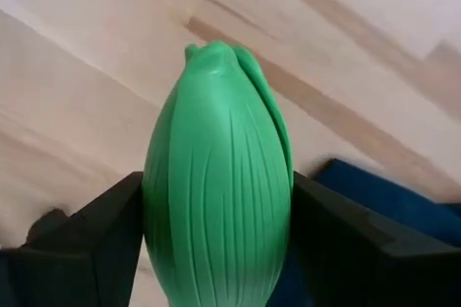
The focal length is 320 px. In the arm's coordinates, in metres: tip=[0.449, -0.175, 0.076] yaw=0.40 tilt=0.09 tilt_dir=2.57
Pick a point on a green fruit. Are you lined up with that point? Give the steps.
Green fruit: at (217, 175)
Going straight down, the gripper lands at: (217, 185)
Offset right in the picture ≈ -0.002 m
Offset up in the picture ≈ 0.017 m
Picture right, in the arm's axes = (cos(yaw), sin(yaw)) = (cos(0.40), sin(0.40)) = (0.921, 0.389)
Picture up, in the arm's axes = (-sin(yaw), cos(yaw)) = (-0.389, 0.921)
Move = offset right * picture right + offset up * picture up = -0.002 * (0.921, 0.389) + 0.017 * (-0.389, 0.921) = (-0.008, 0.015) m
Goal = tip + move = (0.449, -0.175) + (-0.008, 0.015) = (0.441, -0.160) m
Distance to move = sqrt((-0.008)^2 + 0.015^2) = 0.017 m
Lined up (within 0.02 m)? 0.017 < 0.02, so yes
